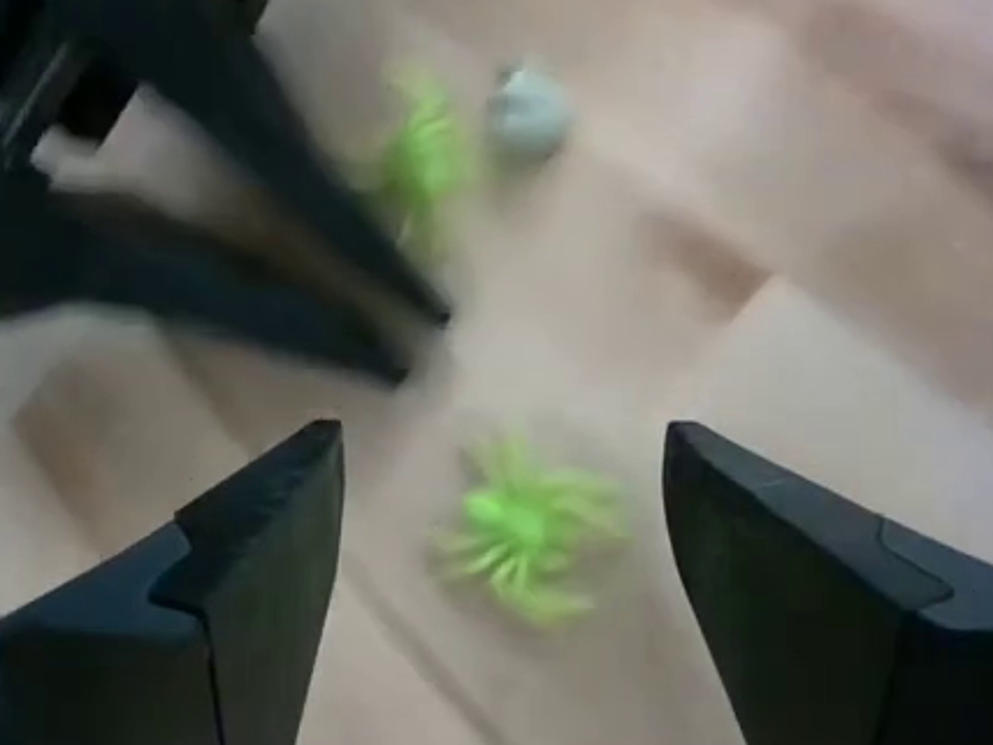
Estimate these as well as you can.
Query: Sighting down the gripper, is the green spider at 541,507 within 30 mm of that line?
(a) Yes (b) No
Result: (a) Yes
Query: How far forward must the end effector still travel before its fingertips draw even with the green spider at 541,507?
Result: 1.2 cm
